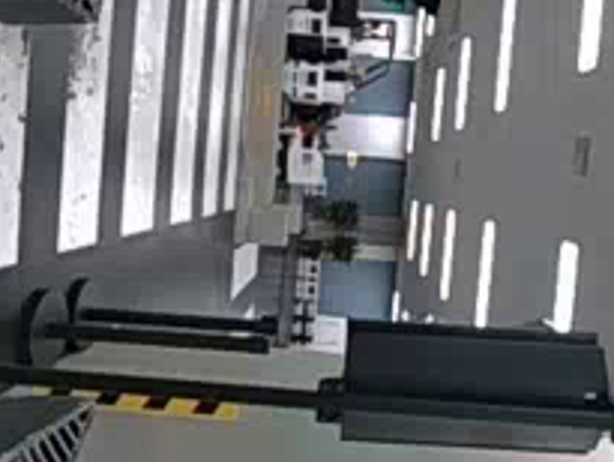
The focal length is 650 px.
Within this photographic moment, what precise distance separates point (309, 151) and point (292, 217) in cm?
195.0

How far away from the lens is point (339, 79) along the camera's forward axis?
8315 mm

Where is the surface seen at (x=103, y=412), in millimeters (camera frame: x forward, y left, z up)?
(2353, 721, -643)

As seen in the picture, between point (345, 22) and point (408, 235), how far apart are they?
309.9 cm

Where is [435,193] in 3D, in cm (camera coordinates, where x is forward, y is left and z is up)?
(877.4, -176.3, 51.6)

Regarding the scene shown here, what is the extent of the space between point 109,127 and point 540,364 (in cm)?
208.5

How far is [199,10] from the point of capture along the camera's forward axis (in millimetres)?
4285

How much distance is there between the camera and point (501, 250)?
5894 millimetres

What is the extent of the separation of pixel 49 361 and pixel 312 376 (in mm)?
968

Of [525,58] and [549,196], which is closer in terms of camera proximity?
[549,196]

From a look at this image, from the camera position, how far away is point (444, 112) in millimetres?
8653

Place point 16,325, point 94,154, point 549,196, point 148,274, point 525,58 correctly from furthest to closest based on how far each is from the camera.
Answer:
point 525,58 > point 549,196 > point 148,274 > point 94,154 > point 16,325

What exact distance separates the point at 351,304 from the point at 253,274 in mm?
2799

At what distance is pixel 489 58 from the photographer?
22.208ft

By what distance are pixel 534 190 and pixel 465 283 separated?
239.3 centimetres

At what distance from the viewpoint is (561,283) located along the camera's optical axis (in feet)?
14.171

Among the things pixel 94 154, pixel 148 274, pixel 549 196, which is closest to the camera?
pixel 94 154

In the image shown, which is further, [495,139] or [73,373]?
[495,139]

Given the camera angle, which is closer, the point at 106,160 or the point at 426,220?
the point at 106,160

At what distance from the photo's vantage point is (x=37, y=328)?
90.11 inches

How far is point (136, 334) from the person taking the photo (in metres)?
2.409

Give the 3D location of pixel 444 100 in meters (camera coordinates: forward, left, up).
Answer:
(8.665, -1.873, 1.773)

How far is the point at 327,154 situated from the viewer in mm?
9505
